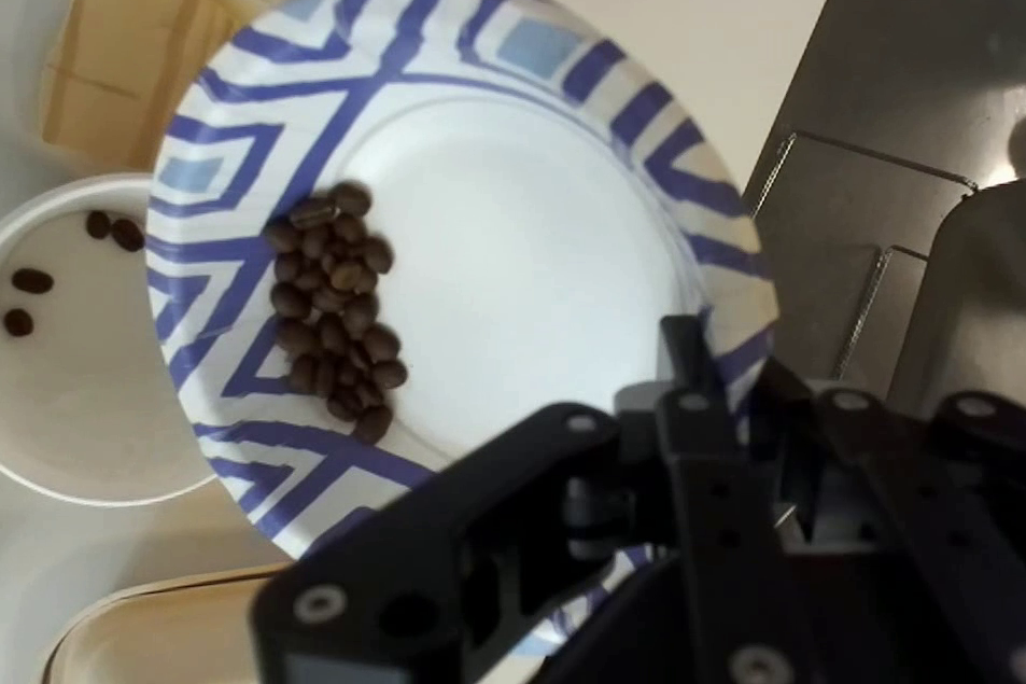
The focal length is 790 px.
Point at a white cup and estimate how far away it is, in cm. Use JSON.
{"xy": [78, 427], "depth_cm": 24.8}
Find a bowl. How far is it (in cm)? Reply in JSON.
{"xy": [530, 264], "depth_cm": 20.3}
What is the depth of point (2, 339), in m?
0.276
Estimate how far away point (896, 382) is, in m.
1.328
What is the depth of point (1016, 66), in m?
2.237
